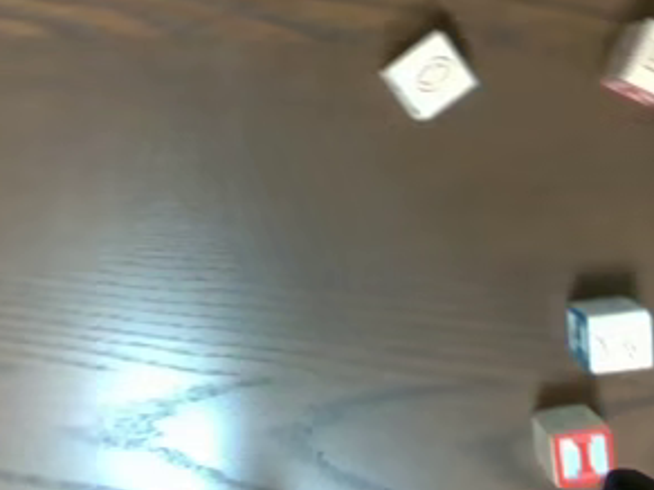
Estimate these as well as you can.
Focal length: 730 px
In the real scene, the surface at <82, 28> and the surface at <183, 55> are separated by 5.4 cm, point to point.
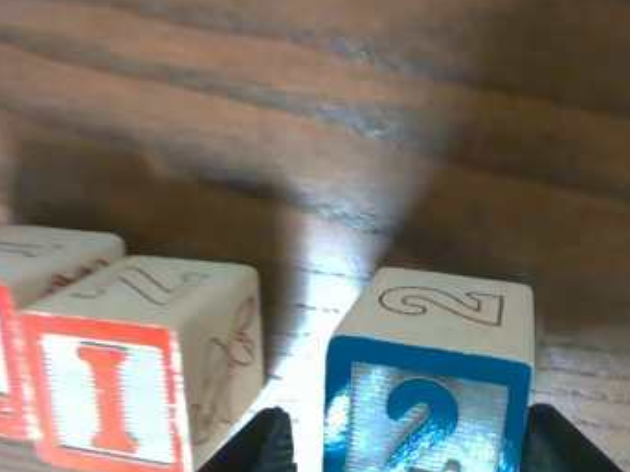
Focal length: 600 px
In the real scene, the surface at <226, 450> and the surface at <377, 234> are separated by 4.9 cm, point to point.
